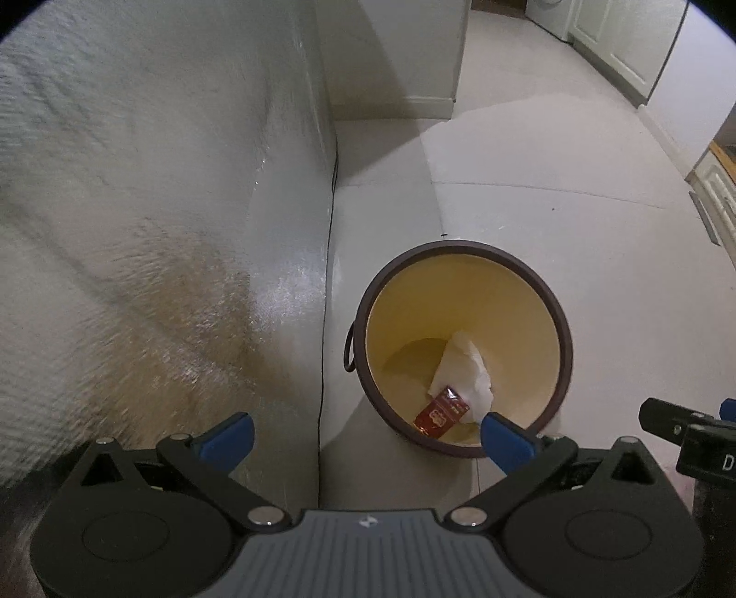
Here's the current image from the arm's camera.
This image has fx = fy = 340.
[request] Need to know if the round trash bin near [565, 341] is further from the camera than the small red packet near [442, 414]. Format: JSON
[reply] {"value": false}
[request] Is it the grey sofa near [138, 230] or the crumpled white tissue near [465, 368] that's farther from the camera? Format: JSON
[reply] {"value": "crumpled white tissue"}
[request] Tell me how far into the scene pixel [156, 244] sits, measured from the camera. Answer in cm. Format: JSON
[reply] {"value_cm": 13.7}
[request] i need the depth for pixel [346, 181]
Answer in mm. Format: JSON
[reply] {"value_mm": 769}
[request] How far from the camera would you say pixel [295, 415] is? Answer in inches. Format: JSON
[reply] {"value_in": 16.3}
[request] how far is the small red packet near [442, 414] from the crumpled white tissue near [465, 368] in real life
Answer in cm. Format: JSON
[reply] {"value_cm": 8.9}
